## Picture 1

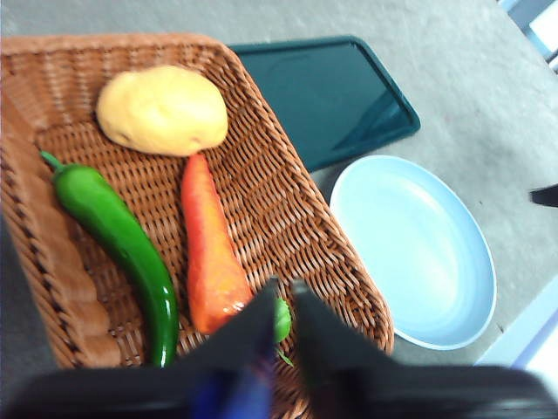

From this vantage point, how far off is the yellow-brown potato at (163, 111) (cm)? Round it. about 28 centimeters
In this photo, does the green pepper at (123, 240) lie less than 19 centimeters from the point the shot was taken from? no
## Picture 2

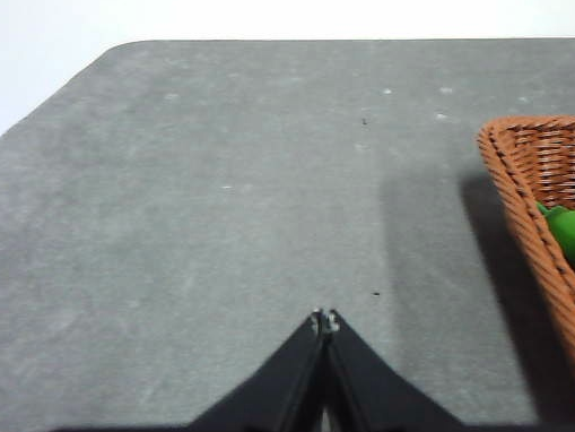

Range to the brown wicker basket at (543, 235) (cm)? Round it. about 23 centimeters
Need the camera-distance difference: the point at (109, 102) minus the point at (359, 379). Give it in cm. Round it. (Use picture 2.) about 47 centimeters
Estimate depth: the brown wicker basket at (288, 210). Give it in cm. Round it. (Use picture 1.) about 31 centimeters
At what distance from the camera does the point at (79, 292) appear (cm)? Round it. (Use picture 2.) about 31 centimeters
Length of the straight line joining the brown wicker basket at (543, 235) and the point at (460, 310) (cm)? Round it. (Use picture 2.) about 7 centimeters
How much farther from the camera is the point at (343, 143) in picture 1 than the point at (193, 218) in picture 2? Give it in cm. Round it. 7 centimeters
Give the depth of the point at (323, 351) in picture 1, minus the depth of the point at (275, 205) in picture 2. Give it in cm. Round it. -30 centimeters
